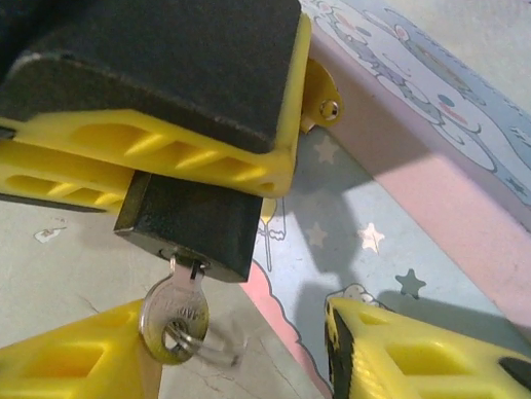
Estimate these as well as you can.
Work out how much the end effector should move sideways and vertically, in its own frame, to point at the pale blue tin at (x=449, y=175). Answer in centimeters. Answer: 4.4 centimeters right and 3.3 centimeters up
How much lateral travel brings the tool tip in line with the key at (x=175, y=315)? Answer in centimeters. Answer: 1.4 centimeters left
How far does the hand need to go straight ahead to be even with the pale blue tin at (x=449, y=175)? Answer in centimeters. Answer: 0.9 centimeters
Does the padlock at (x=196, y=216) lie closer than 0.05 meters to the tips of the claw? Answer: yep
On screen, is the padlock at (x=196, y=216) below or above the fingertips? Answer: above
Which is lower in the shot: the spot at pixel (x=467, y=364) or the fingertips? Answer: the spot at pixel (x=467, y=364)
